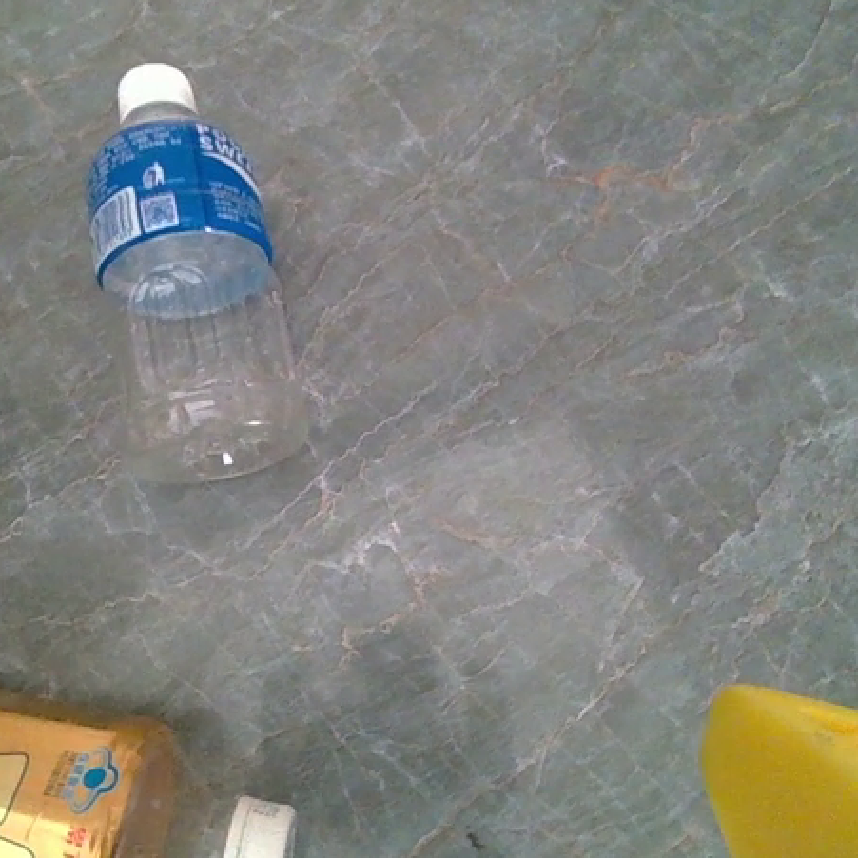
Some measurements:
Prompt: To slide the white cap seen at (259,845) to the horizontal centre of the photo, which way should it move, right or left?
Response: right

Prompt: If the robot grabbed at the view's centre and missed the bottle seen at (183,255), on which side of the bottle seen at (183,255) did that attempt land, right or left?
Response: right

Prompt: Ranking the objects by how close they appear to the image's bottom edge, closest first, does the bottle seen at (183,255) rank above the white cap seen at (259,845)?
Response: no

Prompt: Turn the image a quarter turn counterclockwise. Which of the bottle seen at (183,255) or the white cap seen at (259,845) would then be further right?
Response: the white cap

